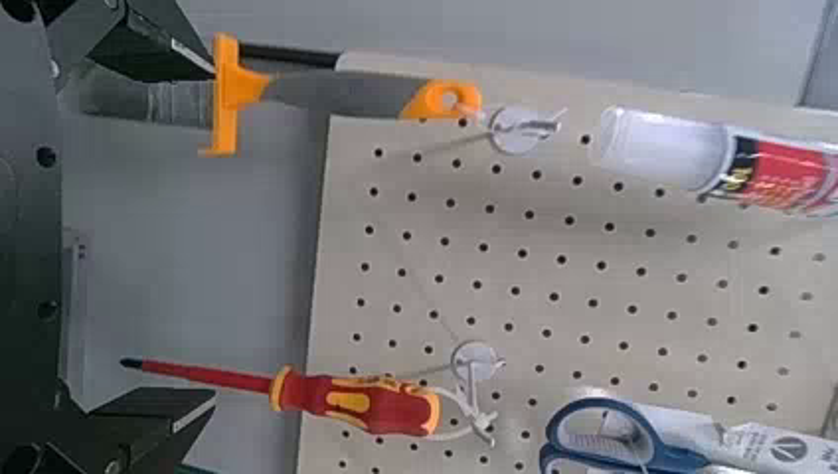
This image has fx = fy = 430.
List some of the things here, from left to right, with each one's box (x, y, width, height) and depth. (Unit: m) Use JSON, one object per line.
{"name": "red yellow screwdriver", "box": [121, 359, 320, 77], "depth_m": 0.241}
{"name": "orange gray scraper", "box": [206, 34, 276, 122], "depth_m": 0.217}
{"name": "beige pegboard", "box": [298, 53, 540, 421], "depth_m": 0.323}
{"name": "white plastic hook", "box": [427, 342, 79, 104], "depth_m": 0.330}
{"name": "white red spray can", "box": [593, 107, 245, 110], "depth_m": 0.200}

